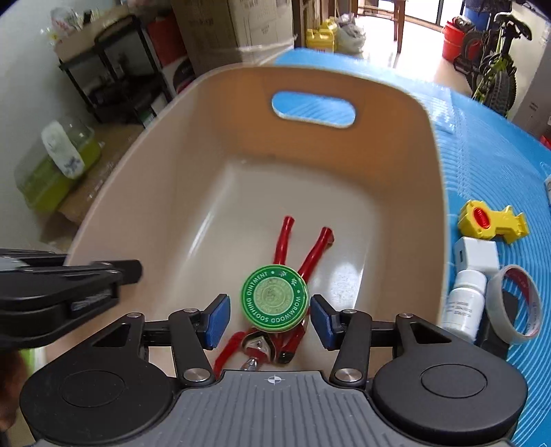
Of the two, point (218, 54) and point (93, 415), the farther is point (218, 54).
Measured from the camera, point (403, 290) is 149 millimetres away.
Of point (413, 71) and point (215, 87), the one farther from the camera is point (413, 71).
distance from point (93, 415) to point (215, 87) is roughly 250 millimetres
